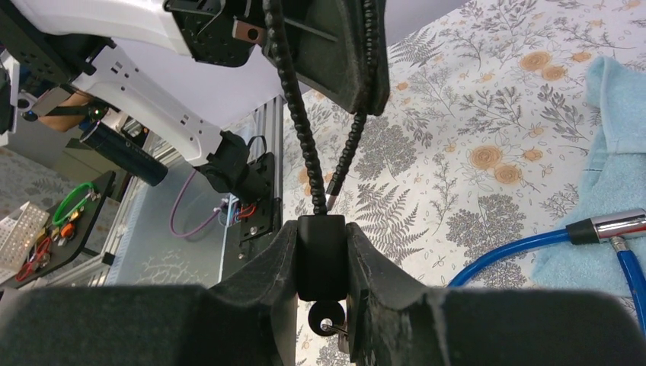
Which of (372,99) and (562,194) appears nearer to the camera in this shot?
(372,99)

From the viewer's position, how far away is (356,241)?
0.374ft

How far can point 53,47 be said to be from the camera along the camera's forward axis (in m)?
0.367

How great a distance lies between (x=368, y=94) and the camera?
135 millimetres

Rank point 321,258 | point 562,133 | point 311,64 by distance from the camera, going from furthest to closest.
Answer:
point 562,133, point 311,64, point 321,258

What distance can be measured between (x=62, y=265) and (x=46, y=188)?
1.300 m

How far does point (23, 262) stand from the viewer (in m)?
1.178

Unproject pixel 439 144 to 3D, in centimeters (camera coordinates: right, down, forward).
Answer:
(17.2, -6.4, 49.6)

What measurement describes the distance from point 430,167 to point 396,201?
2.77 inches

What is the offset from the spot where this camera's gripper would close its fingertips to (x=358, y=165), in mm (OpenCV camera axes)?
(55, -55, 410)

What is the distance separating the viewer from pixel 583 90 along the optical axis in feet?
1.389

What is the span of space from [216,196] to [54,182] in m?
1.943

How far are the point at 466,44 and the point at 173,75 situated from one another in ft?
2.083

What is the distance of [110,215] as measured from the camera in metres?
1.102

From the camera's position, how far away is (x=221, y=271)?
0.587 m

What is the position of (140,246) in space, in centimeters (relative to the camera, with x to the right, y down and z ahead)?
(-44.4, 14.3, 78.2)

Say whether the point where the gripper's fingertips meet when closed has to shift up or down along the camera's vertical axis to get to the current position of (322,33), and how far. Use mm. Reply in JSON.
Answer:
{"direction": "up", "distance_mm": 91}

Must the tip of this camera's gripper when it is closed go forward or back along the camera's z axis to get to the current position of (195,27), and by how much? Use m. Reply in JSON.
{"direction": "forward", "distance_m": 0.130}

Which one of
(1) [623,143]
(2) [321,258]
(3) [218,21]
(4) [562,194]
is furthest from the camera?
(4) [562,194]

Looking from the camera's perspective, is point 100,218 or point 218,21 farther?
point 100,218

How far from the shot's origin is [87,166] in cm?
233.6

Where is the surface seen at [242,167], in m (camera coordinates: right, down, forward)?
(-0.147, -0.034, 0.580)

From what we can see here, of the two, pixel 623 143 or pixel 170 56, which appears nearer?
pixel 623 143

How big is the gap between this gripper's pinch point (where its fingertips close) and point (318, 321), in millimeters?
42

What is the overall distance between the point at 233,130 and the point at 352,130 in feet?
2.523

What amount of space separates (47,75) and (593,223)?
61.7 cm

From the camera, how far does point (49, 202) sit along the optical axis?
1921 millimetres
